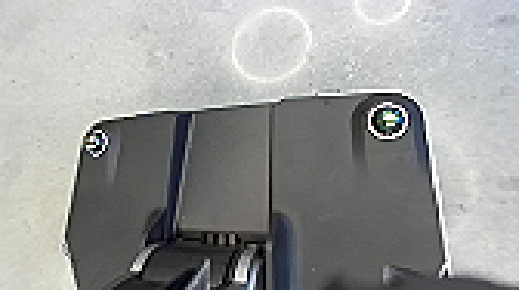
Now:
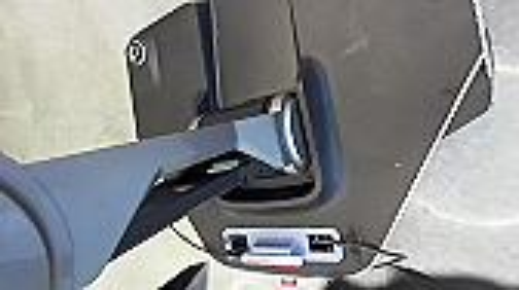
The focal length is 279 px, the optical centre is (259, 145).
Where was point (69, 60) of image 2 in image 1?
[13, 105]
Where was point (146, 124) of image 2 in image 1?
[81, 227]
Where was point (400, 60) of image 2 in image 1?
[369, 243]
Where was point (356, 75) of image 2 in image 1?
[326, 246]
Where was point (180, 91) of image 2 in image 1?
[134, 199]
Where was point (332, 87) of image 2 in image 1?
[300, 252]
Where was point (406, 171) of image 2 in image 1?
out of view
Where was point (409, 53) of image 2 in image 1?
[378, 239]
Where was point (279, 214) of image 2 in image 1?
out of view
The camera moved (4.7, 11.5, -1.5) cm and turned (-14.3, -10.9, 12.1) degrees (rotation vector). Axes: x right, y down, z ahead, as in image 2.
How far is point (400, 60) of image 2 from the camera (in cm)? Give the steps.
In image 1: (369, 243)
Lens distortion: small
With the camera's turn undone = (369, 243) rotated by (14.3, 10.9, -12.1) degrees = (441, 144)
Parallax in y = 144 − 60 = 84 px
Pixels from centre = 144 − 145 = -1 px
Depth = (focal length × move down − pixels from centre × move ahead) / parallax = (279 × 11.5 − (-1) × (-1.5)) / 84 = (3208.5 − 1.5) / 84 = 3207 / 84 = 38.2 cm
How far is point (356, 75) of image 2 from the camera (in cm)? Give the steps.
In image 1: (326, 246)
Lens distortion: small
With the camera's turn undone = (326, 246) rotated by (14.3, 10.9, -12.1) degrees = (394, 155)
Parallax in y = 155 − 75 = 80 px
Pixels from centre = 155 − 145 = 10 px
Depth = (focal length × move down − pixels from centre × move ahead) / parallax = (279 × 11.5 − 10 × (-1.5)) / 80 = (3208.5 − (-15)) / 80 = 3223.5 / 80 = 40.3 cm
